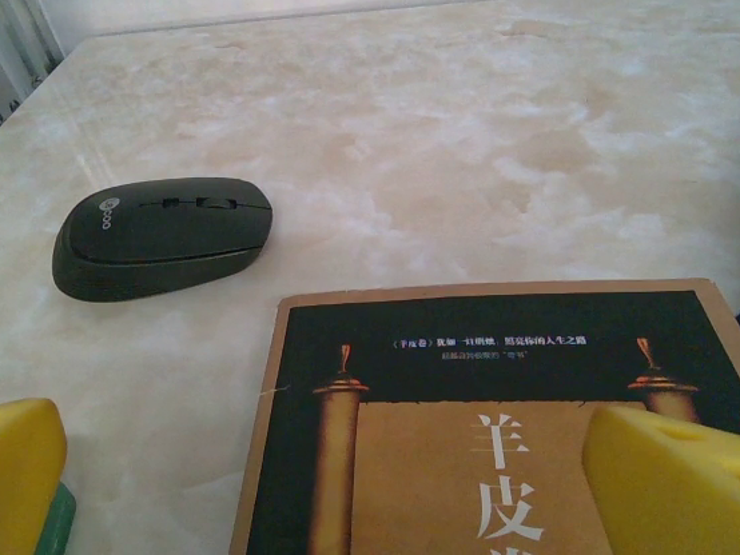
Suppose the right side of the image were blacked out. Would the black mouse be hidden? No
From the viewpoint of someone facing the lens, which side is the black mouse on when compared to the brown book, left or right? Right
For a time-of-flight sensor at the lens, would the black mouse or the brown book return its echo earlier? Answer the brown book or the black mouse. The brown book
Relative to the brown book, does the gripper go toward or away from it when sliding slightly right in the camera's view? Toward
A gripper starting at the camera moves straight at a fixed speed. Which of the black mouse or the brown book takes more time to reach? The black mouse
